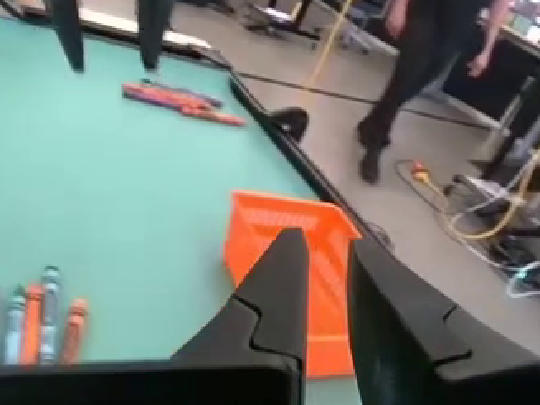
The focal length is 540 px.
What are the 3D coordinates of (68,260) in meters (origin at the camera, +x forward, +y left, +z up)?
(0.383, 0.141, -0.040)

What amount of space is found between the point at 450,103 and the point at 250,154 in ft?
15.220

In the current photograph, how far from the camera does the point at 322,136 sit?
319.6 centimetres

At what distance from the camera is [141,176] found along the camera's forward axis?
50.7 centimetres

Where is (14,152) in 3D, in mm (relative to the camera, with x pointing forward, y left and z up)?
(456, 217, 42)

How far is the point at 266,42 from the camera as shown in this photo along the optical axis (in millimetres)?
4340

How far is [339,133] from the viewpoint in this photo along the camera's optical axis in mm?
3376

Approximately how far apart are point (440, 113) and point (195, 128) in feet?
14.803

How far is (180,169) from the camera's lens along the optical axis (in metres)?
0.548

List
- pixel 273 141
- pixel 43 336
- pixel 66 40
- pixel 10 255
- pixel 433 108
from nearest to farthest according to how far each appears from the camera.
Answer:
pixel 66 40, pixel 43 336, pixel 10 255, pixel 273 141, pixel 433 108

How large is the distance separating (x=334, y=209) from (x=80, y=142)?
24.8 centimetres

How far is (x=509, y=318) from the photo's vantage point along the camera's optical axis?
2.299m

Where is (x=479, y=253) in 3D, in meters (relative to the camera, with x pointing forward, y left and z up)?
(2.722, -1.070, -0.259)

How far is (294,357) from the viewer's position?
0.213 feet

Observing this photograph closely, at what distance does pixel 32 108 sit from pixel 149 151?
119 mm

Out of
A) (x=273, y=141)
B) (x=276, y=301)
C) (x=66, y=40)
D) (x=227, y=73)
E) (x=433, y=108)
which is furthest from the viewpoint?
(x=433, y=108)

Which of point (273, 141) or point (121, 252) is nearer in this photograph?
point (121, 252)

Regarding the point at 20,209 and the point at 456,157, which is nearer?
the point at 20,209

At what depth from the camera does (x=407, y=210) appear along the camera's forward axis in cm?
280.3

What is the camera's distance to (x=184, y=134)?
2.003ft

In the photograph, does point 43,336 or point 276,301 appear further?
point 43,336

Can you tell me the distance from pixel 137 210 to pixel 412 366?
415 mm

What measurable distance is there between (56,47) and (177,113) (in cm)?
17.5
